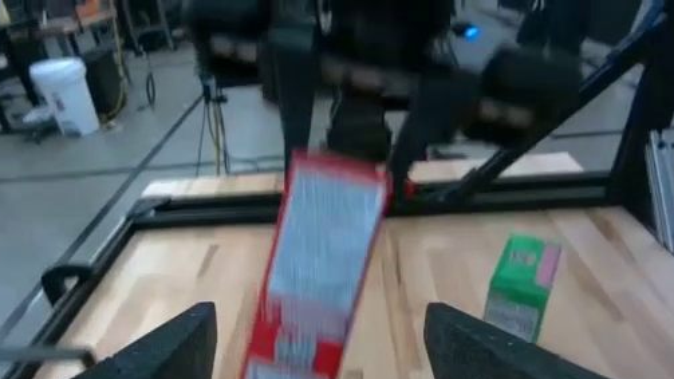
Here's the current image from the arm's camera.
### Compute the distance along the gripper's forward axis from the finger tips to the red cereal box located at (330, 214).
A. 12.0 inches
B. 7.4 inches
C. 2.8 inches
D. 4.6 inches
C

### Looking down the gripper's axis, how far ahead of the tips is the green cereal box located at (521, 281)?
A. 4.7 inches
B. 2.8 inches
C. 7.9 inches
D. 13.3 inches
C

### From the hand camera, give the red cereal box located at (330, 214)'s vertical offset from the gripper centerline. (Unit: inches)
up 0.3 inches

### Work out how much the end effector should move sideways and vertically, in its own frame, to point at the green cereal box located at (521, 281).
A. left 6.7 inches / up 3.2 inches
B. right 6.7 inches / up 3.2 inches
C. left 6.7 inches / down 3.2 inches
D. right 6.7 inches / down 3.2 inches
D

